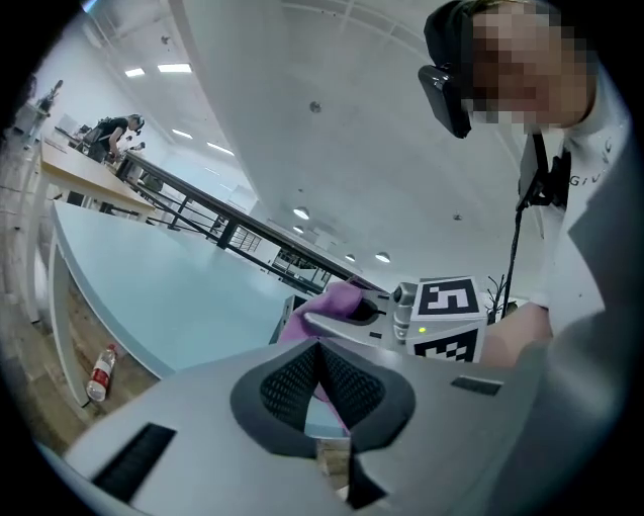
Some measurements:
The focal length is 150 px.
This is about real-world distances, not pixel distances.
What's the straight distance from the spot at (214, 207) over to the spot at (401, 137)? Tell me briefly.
3.00 m
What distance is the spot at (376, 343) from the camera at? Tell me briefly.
Maybe 0.14 m.
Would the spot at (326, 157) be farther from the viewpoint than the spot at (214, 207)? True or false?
true
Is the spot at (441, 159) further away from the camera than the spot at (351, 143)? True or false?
false
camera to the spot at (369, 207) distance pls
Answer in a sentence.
I'd say 4.07 m.
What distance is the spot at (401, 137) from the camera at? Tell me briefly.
Somewhere near 2.07 m.
